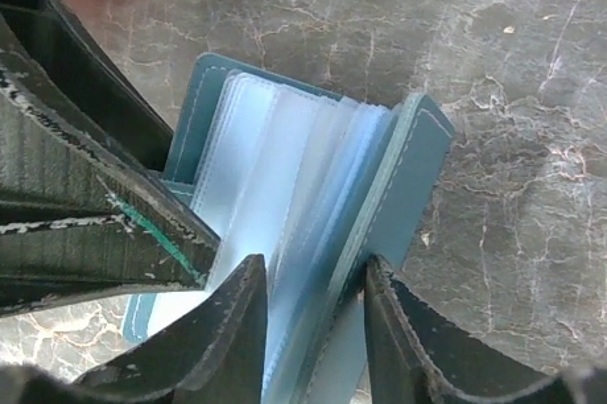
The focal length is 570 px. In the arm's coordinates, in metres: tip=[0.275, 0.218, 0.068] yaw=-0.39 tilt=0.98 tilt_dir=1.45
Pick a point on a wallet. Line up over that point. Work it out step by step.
Wallet: at (302, 167)
Where the gripper would land: (315, 265)
Offset right in the image ≈ -0.003 m
Offset up in the image ≈ 0.025 m
Image right, in the arm's axes = (cos(yaw), sin(yaw)) = (cos(-0.39), sin(-0.39)) = (0.925, -0.380)
Image up, in the arm's axes = (-sin(yaw), cos(yaw)) = (0.380, 0.925)
Move = offset right × image right + offset up × image up = -0.003 × (0.925, -0.380) + 0.025 × (0.380, 0.925) = (0.007, 0.024) m
New position = tip + move = (0.275, 0.218) + (0.007, 0.024) = (0.282, 0.242) m
Length of the move = √(0.007² + 0.024²) = 0.025 m
Lined up before moving (within 0.02 m)? 0.025 ≥ 0.02, so no
